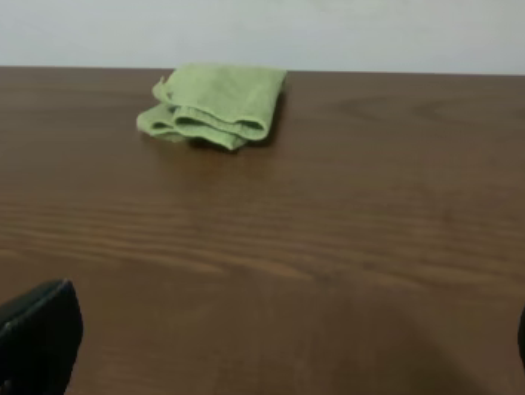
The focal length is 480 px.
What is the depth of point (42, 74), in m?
0.67
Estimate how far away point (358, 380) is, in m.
0.26
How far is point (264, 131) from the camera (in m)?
0.46
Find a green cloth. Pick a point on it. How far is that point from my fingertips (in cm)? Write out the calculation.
Where the fingertips would meet: at (290, 308), depth: about 9.5 cm
Green cloth: at (214, 97), depth: about 48.2 cm
Ahead = object depth - fingertip depth = 48.2 - 9.5 = 38.7 cm
Right of the fingertips: about -8.0 cm
Down from the fingertips: about -7.4 cm
Distance = sqrt(ahead^2 + right^2 + down^2) = sqrt(38.7^2 + (-8.0)^2 + (-7.4)^2) = 40.2 cm
